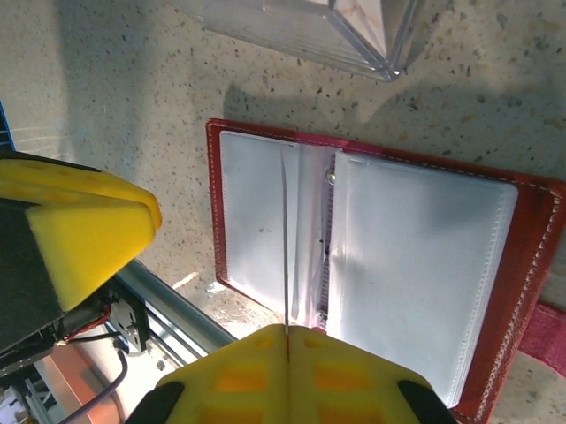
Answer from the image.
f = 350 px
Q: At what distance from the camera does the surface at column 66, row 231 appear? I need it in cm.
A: 10.4 cm
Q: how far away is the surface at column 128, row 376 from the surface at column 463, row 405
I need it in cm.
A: 48.3 cm
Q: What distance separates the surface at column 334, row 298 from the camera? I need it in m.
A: 0.156 m
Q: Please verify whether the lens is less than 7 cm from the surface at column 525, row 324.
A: no
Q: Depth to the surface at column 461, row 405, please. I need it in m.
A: 0.136 m
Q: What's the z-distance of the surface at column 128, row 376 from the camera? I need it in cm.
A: 48.8 cm
